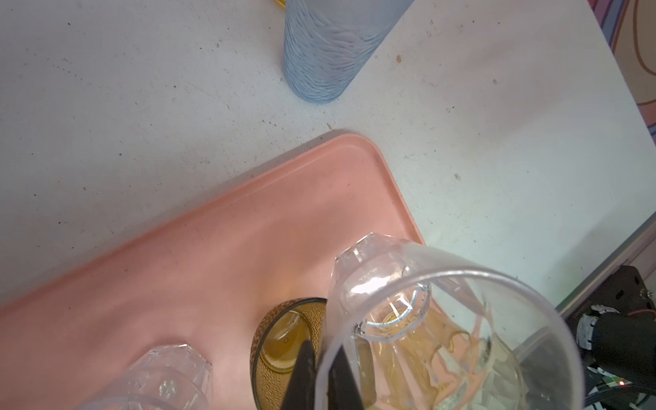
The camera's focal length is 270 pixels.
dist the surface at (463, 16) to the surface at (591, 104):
21 cm
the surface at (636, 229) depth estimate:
36 cm
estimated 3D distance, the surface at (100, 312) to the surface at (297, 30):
24 cm
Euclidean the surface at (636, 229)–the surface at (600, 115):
15 cm
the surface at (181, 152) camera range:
23 cm
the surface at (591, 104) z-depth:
36 cm
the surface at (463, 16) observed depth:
32 cm
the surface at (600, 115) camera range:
37 cm
